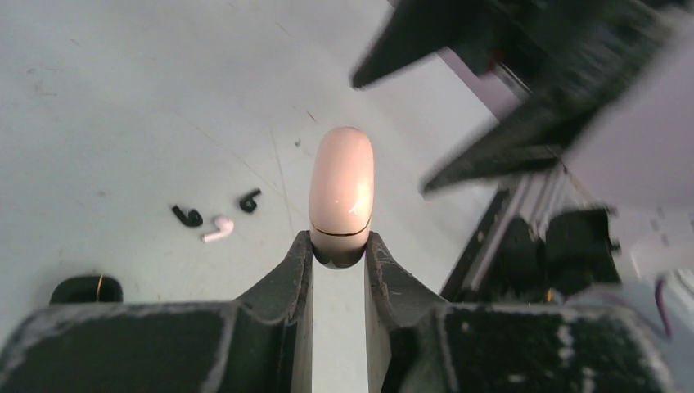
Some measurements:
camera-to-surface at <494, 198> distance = 55cm
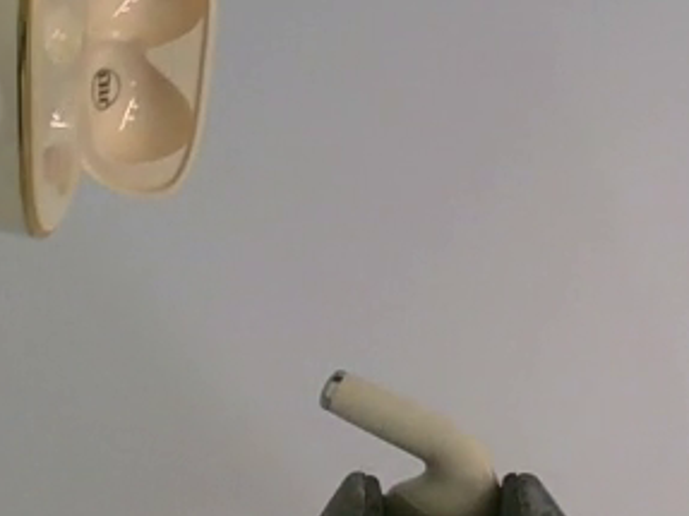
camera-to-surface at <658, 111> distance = 72cm
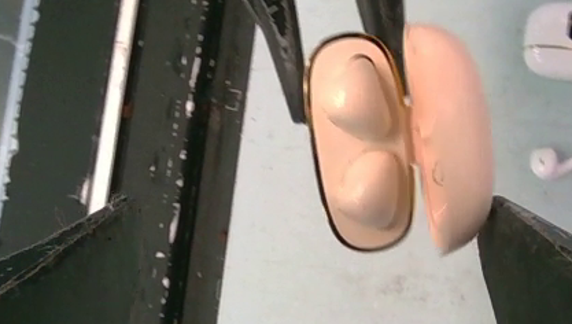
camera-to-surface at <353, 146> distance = 14cm
